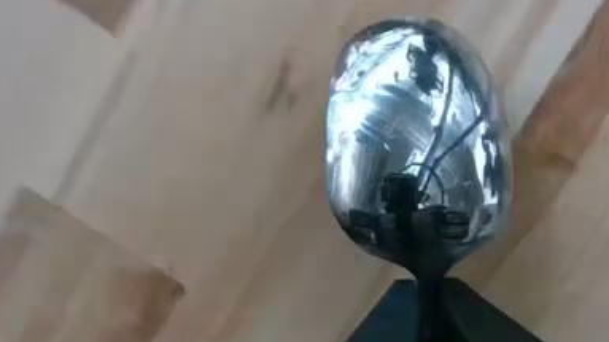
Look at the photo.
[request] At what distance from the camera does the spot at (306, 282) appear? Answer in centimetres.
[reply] 11.8 centimeters.
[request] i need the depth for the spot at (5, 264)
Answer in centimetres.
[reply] 12.6 centimeters.
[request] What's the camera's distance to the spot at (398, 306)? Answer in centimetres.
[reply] 8.6 centimeters.
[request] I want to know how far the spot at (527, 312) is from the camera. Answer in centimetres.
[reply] 11.1 centimeters.
